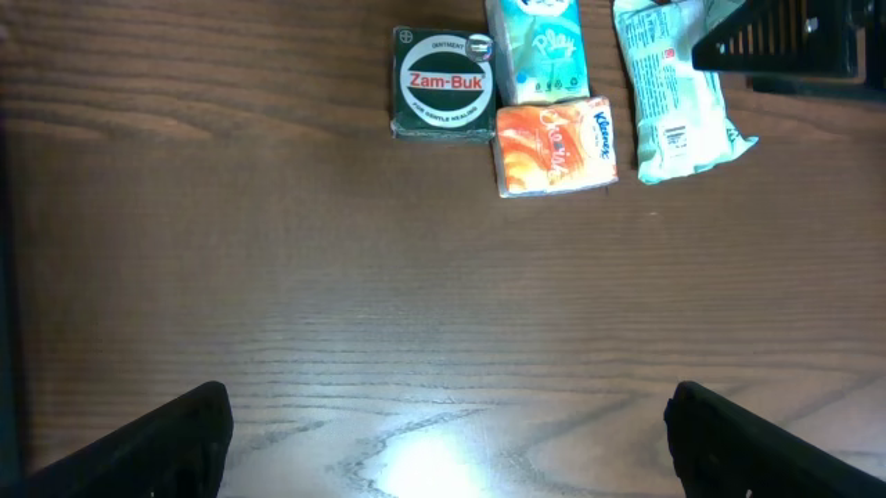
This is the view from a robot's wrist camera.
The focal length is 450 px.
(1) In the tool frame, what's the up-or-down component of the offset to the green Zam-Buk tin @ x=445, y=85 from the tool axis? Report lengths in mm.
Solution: Up 42 mm.
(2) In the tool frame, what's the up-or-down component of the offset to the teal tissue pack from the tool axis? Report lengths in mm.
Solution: Up 75 mm.
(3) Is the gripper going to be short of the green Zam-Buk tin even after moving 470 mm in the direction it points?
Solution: No.
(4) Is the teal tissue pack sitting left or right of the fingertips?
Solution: Right.
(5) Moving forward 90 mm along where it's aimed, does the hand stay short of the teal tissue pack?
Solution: Yes.
